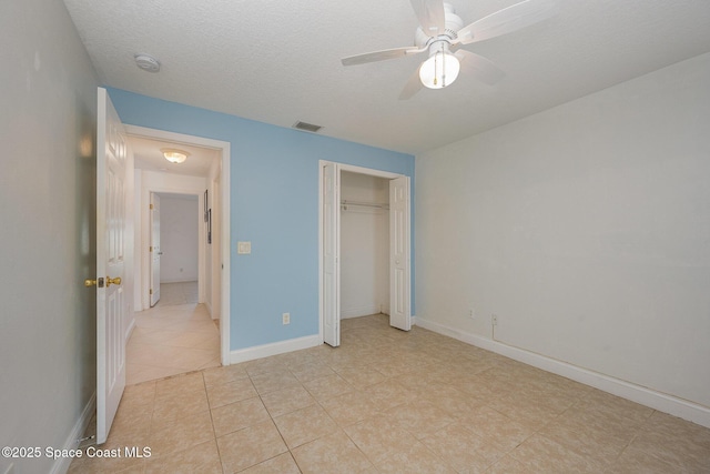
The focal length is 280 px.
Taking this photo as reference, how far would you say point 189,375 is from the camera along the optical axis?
255cm

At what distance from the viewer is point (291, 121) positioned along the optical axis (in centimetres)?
298

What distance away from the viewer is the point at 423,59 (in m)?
1.93

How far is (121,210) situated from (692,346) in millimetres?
4311

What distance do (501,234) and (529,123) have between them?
1.17 meters

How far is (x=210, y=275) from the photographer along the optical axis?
4719 mm

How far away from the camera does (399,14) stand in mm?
1569

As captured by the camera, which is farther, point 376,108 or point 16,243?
point 376,108

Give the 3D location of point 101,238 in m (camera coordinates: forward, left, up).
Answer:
(1.62, 1.48, -0.01)

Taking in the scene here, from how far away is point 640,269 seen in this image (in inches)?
85.8

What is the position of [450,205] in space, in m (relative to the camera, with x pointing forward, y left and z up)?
(3.67, -1.27, 0.41)

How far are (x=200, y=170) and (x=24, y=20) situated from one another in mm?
4033

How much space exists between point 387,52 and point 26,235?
1.81 m

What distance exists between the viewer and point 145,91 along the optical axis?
2387 mm

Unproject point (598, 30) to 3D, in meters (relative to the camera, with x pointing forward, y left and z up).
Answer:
(1.69, -1.48, 1.25)

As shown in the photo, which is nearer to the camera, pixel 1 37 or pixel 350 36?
pixel 1 37

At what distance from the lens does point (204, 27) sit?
65.8 inches

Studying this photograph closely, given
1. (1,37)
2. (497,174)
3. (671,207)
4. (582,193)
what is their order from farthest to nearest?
(497,174)
(582,193)
(671,207)
(1,37)

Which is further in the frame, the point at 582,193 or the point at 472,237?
the point at 472,237

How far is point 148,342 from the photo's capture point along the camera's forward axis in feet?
11.0

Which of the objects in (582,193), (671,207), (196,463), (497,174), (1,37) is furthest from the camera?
(497,174)

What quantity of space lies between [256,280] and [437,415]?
6.79 ft

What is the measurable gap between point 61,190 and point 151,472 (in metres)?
1.58
